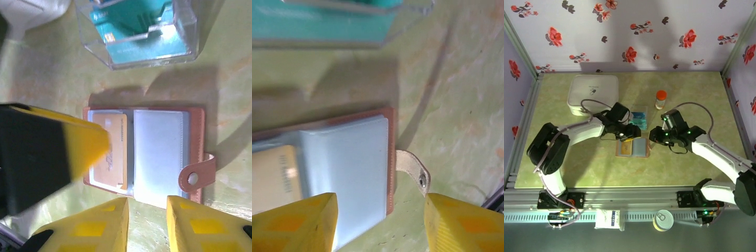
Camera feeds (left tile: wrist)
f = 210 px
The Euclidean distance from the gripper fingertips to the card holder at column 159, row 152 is 108 millimeters.
